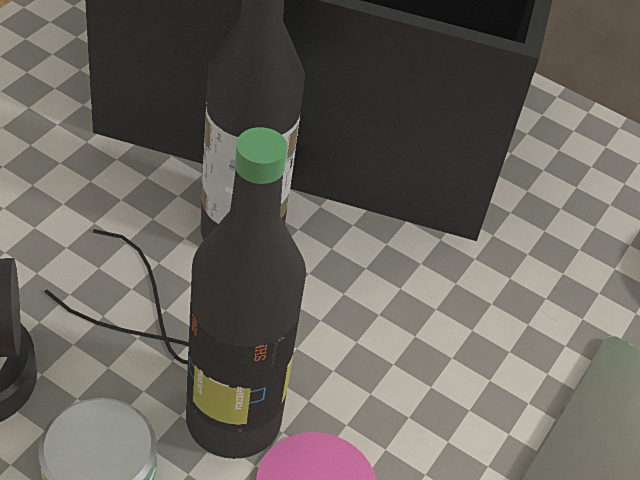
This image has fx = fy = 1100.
Between the spot at pixel x=489, y=14 and the bottle at x=244, y=309, which is at greater depth?
(a) the spot at pixel x=489, y=14
(b) the bottle at x=244, y=309
a
Between the spot at pixel x=109, y=76 and the spot at pixel x=264, y=405, which is at greater depth?
(a) the spot at pixel x=264, y=405
(b) the spot at pixel x=109, y=76
b
Between the spot at pixel x=263, y=462 and the spot at pixel x=514, y=151, which is at greater depth?
(a) the spot at pixel x=514, y=151
(b) the spot at pixel x=263, y=462
a
What distance separates the spot at pixel x=317, y=354 from the camera?
(a) 410 centimetres
(b) 92 centimetres
(c) 194 centimetres
b
